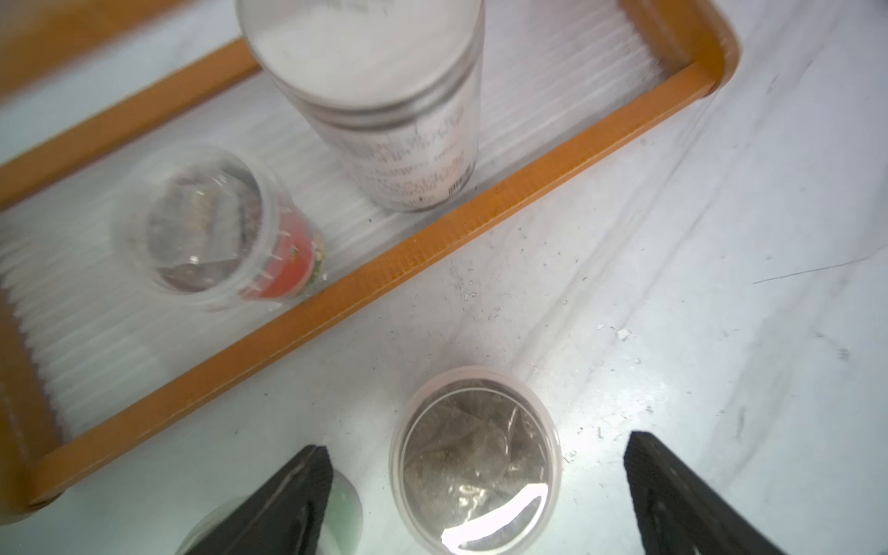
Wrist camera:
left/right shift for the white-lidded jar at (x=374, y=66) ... left: 2.6 cm
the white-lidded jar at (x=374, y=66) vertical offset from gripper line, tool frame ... up: 10.0 cm
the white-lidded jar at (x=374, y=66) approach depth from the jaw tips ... 5.4 cm
